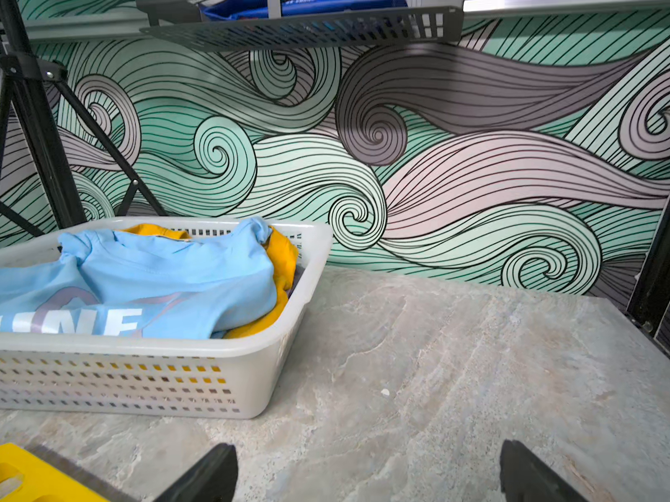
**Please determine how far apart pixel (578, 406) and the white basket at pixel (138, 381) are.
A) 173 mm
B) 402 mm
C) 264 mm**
B

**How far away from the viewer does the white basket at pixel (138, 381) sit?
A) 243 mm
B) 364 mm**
A

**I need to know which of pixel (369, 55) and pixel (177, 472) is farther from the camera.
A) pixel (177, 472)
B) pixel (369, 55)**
B

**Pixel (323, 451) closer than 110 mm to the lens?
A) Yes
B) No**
B

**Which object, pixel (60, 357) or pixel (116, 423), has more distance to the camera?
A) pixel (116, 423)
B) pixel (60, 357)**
A

